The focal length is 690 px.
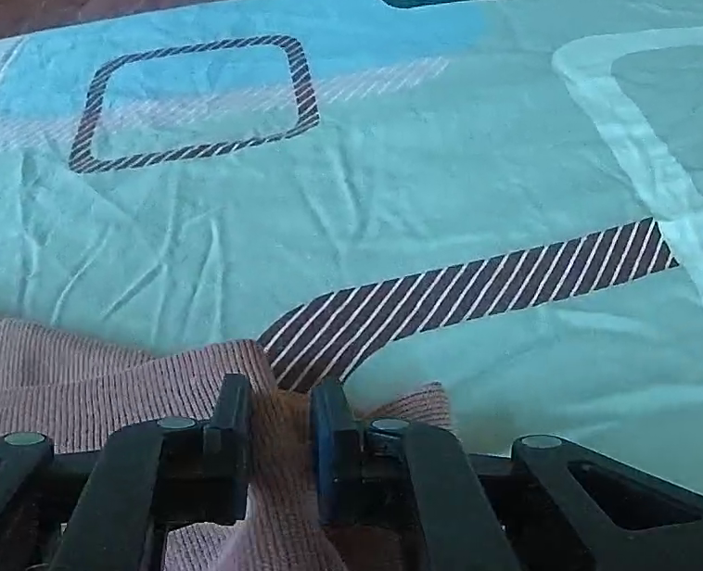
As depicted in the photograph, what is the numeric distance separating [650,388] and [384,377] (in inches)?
2.85

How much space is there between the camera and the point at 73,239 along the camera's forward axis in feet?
0.752

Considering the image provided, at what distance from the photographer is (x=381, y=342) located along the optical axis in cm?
19.2

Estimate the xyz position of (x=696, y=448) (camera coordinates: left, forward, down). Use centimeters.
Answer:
(-8.8, 15.8, 4.3)

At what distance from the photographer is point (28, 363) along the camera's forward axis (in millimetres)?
182

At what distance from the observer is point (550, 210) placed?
0.224 m

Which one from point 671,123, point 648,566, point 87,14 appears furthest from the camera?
point 87,14

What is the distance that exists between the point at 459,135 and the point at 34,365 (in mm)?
173

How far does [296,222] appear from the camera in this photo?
23.0 centimetres

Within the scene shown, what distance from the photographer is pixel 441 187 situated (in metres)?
0.238

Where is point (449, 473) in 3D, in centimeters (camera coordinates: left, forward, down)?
(-1.2, 8.4, 2.4)

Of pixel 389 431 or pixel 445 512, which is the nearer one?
pixel 445 512

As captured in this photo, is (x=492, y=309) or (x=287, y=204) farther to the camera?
(x=287, y=204)

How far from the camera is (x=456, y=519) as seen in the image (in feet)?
0.242

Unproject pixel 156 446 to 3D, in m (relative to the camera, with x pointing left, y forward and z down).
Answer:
(0.026, 0.088, 0.022)

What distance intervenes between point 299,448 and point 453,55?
0.231m

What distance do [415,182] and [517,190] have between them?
0.036m

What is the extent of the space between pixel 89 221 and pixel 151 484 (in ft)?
0.584

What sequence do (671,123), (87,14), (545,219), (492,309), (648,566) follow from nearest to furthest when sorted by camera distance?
(648,566) < (492,309) < (545,219) < (671,123) < (87,14)

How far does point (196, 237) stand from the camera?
8.97 inches

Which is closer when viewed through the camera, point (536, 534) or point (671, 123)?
point (536, 534)

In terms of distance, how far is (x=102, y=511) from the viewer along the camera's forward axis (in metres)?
0.071

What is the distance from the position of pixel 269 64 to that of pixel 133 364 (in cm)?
18.3
